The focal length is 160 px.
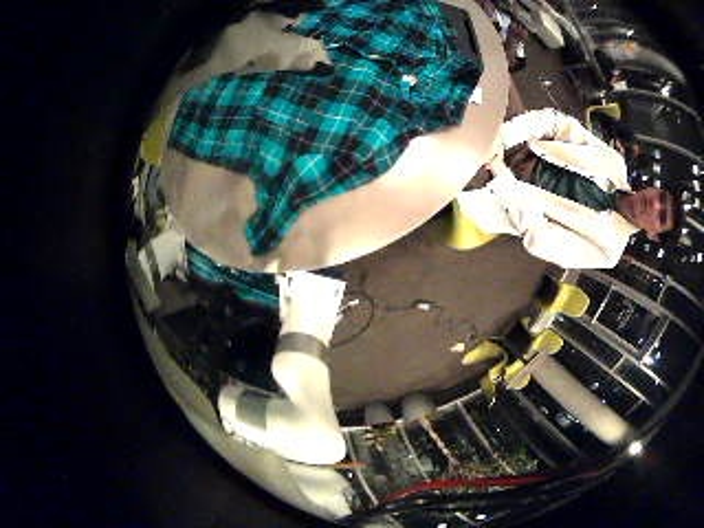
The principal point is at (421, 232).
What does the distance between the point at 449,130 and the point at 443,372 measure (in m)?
2.757

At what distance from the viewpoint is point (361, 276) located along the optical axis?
1.089 meters

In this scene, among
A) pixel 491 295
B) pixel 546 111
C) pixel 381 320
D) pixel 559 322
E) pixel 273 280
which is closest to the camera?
pixel 273 280

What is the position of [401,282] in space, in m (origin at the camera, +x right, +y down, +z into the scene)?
(-0.159, 0.381, 1.218)

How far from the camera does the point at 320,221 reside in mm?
233

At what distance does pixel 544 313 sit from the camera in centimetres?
244.1

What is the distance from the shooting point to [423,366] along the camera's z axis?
167.1 centimetres

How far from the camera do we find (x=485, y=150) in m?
0.307

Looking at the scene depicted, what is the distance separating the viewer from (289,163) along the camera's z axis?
181 mm

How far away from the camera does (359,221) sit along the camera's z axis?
25.8 centimetres

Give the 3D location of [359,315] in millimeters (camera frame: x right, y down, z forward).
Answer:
(-494, 655, 1169)

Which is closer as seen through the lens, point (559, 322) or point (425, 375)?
point (425, 375)

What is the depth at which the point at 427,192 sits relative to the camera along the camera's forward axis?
0.289m

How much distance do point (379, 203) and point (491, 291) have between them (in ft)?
5.822

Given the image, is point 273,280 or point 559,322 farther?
point 559,322

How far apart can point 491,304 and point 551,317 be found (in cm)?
185.3

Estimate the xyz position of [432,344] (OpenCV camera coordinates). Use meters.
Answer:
(0.107, 1.214, 1.581)

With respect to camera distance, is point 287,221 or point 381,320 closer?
point 287,221

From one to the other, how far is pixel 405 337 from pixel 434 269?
2.501 ft

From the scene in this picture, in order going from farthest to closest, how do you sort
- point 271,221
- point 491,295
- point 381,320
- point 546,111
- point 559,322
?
point 559,322
point 491,295
point 381,320
point 546,111
point 271,221

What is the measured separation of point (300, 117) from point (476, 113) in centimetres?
31.1

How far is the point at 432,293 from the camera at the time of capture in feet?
4.459

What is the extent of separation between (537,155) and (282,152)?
2.557 ft
